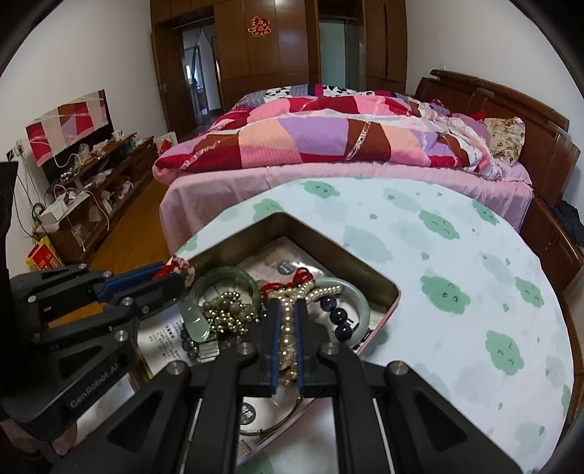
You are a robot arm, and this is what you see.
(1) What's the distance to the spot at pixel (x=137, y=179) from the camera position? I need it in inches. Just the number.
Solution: 64.8
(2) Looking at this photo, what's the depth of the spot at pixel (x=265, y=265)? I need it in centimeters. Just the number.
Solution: 23.6
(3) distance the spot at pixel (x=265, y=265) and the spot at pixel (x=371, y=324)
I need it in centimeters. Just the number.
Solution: 12.3
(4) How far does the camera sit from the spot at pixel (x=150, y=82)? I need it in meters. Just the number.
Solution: 1.965
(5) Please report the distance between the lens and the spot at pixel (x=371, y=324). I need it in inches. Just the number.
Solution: 6.9
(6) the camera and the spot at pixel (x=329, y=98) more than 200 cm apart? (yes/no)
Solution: no
